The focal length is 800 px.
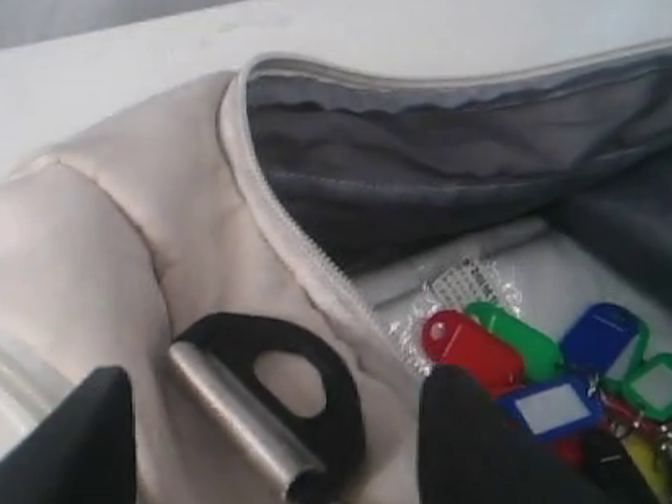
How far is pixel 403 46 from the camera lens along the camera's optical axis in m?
0.606

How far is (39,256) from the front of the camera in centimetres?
21.0

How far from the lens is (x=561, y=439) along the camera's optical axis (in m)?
0.333

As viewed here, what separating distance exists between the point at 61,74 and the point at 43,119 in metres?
0.047

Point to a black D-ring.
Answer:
(302, 393)

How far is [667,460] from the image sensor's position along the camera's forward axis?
1.155 feet

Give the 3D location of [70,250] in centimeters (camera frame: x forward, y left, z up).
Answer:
(21.0, 7.1, 0.0)

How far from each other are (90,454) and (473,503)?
0.146 feet

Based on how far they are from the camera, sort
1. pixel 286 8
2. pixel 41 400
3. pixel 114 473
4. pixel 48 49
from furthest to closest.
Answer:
1. pixel 286 8
2. pixel 48 49
3. pixel 41 400
4. pixel 114 473

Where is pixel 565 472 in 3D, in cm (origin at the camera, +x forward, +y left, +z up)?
(9.1, -2.4, -2.4)

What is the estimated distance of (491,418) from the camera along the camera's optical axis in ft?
0.335

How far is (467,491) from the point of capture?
9.9cm

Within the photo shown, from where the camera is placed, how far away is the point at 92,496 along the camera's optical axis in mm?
93

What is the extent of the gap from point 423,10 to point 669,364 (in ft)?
1.218

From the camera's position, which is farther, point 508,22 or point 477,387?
point 508,22

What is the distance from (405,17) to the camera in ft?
2.089

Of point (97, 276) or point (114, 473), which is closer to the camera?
point (114, 473)

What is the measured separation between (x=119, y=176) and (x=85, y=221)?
18 mm
